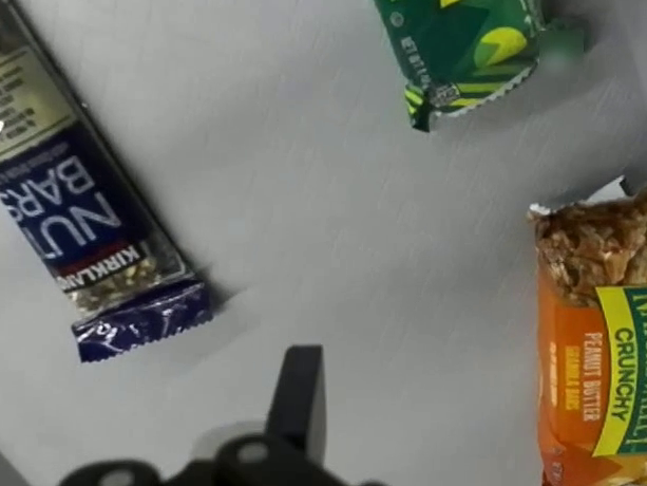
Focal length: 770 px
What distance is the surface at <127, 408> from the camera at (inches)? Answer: Approx. 11.5 inches.
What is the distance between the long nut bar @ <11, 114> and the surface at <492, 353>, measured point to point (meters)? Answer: Approx. 0.169 meters.
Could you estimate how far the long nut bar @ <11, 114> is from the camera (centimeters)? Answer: Approx. 22.6 centimeters.
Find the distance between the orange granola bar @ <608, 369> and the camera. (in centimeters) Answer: Approx. 23.5 centimeters.
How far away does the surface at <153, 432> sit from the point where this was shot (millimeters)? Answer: Approx. 295 millimeters.
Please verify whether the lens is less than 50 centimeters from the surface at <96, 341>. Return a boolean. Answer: True
